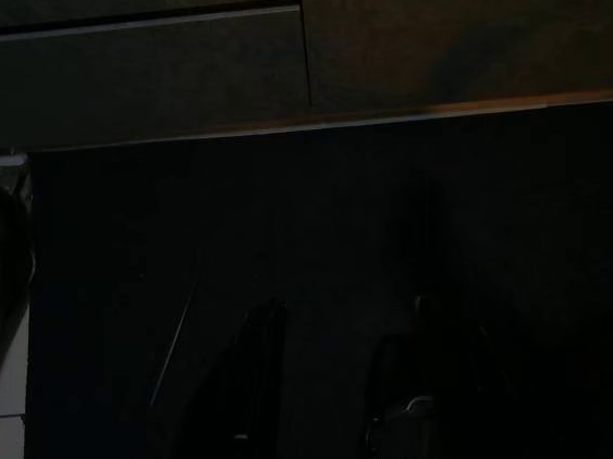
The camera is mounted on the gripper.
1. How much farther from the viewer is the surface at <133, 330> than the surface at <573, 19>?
Close to 0.305 m.
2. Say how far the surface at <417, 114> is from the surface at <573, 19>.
About 0.278 m apart.
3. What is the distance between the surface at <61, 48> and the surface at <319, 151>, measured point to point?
Roughly 0.406 m.
